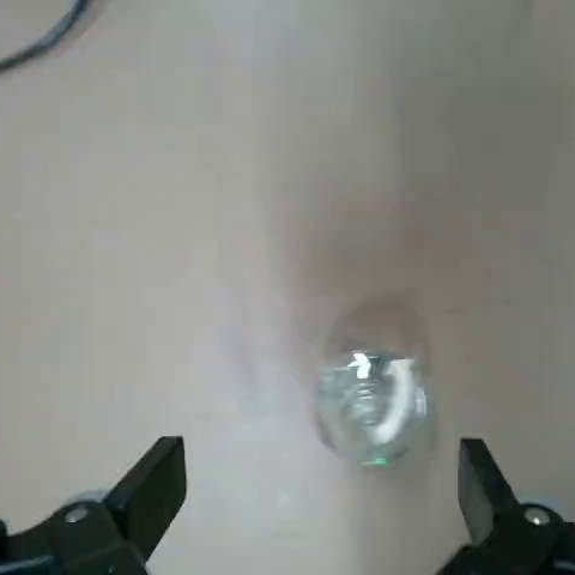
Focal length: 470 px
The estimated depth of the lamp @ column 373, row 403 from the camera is 34 cm.
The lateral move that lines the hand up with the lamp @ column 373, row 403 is 2 cm right.
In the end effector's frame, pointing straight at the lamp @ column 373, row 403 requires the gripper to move down.
